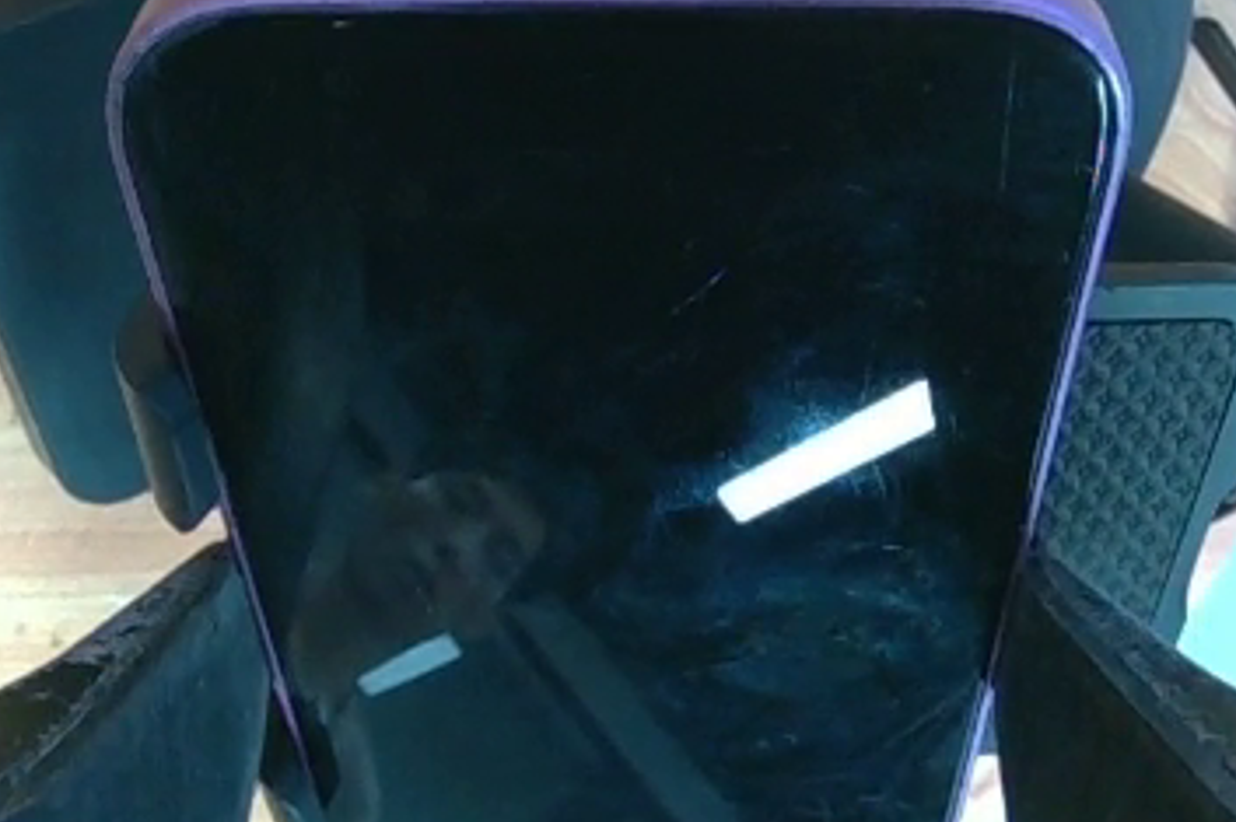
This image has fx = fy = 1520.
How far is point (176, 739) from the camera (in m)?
0.113
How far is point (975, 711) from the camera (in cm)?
13.8
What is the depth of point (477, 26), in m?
0.095
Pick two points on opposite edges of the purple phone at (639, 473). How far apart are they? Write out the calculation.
Real size ~ 6.5 cm
Opposite edges: (218, 473), (1041, 473)
Size in pixels = 1041 - 218 = 823 px
